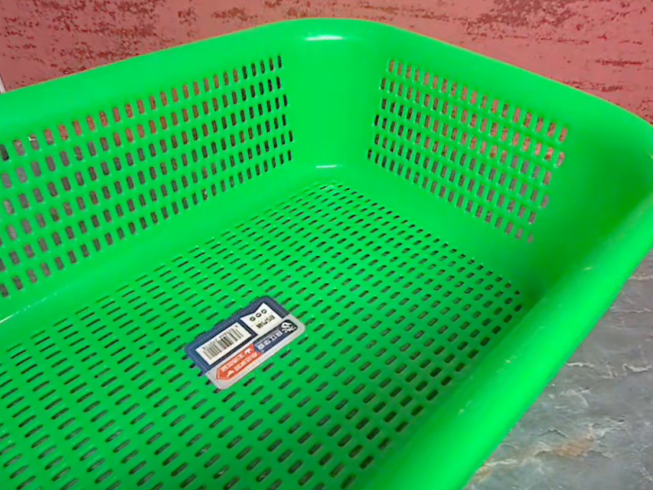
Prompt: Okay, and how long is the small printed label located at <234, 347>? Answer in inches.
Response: About 2.0 in, I think.

